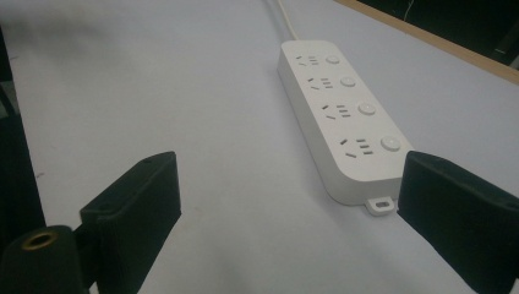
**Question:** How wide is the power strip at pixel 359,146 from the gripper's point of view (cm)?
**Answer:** 7.2 centimetres

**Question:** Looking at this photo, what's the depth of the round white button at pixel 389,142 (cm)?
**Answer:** 20.2 centimetres

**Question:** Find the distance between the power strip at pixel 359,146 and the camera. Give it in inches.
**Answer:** 7.8 inches

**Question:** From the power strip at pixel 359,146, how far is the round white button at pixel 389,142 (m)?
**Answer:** 0.025 metres

